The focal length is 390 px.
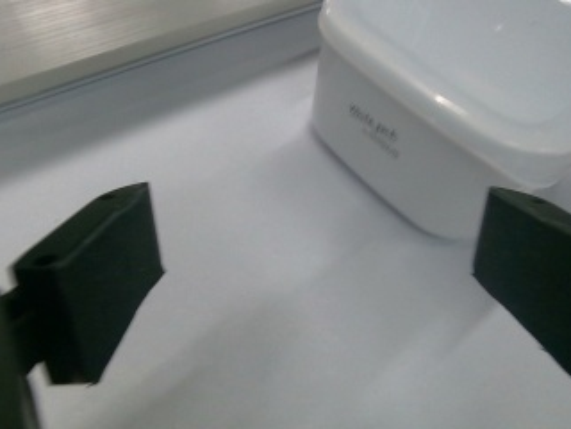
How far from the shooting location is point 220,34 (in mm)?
236

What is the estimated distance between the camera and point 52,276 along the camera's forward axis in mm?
65

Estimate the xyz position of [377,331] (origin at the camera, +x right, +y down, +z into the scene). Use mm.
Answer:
(35, 44, 145)

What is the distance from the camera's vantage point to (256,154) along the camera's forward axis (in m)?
0.190

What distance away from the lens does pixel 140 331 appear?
0.449 ft

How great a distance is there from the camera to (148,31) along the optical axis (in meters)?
0.211

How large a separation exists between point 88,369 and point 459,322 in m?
0.131

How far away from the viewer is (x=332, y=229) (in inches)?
6.66

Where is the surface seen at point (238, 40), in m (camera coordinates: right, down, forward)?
(-0.029, -0.109, 0.242)

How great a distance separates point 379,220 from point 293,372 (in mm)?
77

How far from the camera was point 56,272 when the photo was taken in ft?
0.212

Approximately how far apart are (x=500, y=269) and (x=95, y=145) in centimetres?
17.5

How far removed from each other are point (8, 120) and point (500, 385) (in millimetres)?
241

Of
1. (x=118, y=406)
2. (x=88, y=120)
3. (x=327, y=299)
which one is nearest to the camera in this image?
(x=118, y=406)

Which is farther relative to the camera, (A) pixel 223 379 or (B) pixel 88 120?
(B) pixel 88 120

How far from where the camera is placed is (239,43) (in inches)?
9.47

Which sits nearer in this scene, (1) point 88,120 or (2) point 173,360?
(2) point 173,360

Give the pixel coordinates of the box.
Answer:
[482,99]
